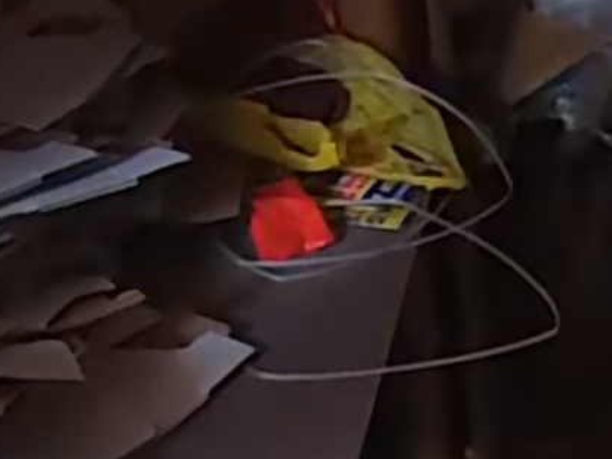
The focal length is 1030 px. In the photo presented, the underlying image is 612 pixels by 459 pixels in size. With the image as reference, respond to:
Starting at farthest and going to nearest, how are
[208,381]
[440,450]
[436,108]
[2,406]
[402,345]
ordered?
[440,450]
[402,345]
[436,108]
[208,381]
[2,406]

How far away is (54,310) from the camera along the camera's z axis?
634 millimetres

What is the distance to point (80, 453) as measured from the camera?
0.564 metres

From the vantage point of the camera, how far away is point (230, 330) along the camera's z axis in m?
0.713

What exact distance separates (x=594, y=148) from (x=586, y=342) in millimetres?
258

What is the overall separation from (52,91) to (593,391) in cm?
92.4

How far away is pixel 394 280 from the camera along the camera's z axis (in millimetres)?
892

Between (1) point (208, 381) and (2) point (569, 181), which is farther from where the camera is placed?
(2) point (569, 181)

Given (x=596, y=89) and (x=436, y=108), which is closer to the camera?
(x=436, y=108)

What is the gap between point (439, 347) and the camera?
4.217 feet

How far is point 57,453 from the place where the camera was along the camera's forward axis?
1.816ft

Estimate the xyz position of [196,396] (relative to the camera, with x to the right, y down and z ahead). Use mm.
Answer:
(-70, 106, 648)

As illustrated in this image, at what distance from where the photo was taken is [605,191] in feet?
4.431

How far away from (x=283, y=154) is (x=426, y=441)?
60.5cm

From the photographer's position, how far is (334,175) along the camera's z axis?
3.063 ft

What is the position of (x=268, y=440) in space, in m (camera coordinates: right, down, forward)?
(-0.023, 0.132, 0.640)

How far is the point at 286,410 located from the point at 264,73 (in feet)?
1.461

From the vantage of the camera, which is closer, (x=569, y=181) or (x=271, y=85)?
(x=271, y=85)

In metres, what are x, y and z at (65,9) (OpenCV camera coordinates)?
(-0.205, -0.188, 0.867)

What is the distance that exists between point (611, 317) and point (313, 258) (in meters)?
0.696

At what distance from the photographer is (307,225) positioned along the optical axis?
855mm

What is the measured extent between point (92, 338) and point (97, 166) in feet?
0.406

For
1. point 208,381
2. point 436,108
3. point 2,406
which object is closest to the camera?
point 2,406
